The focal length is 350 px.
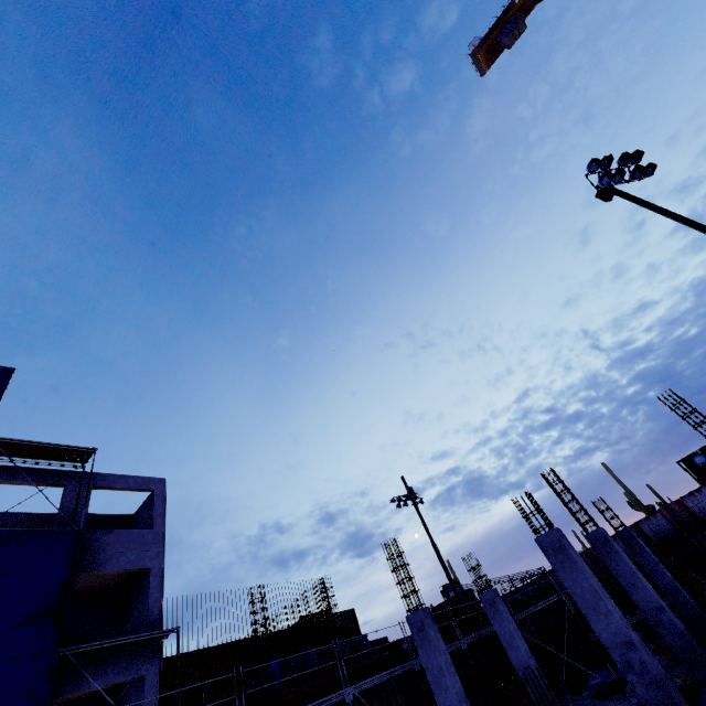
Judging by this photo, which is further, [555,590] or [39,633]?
[555,590]

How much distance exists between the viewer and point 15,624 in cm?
1153

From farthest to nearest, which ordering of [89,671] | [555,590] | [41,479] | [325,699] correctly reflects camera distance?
1. [555,590]
2. [41,479]
3. [89,671]
4. [325,699]

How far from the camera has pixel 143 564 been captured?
16625mm

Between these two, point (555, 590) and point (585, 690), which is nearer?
point (585, 690)

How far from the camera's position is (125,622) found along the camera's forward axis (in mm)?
17656

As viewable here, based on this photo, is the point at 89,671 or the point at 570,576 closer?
the point at 570,576

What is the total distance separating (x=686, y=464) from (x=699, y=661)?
33299mm

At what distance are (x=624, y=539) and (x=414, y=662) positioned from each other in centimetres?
1059

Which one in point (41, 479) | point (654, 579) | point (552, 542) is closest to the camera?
point (552, 542)

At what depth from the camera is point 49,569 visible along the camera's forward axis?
13.0 metres

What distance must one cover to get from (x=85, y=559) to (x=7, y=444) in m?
6.08

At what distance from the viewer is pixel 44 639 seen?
11742mm

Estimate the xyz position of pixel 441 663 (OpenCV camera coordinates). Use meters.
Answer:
(2.56, 8.95, 10.18)

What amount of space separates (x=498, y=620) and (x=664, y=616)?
5434 mm

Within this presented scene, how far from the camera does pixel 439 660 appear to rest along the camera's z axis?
1021 centimetres

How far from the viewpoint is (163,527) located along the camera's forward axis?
18.3 metres

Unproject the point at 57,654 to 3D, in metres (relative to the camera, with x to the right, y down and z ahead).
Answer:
(-9.78, 10.00, 11.70)

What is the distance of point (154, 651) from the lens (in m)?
14.7

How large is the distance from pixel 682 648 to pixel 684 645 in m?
0.09

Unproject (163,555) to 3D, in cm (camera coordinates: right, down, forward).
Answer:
(-941, 1007, 1756)

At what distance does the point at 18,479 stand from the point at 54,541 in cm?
428

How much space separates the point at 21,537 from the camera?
43.1ft
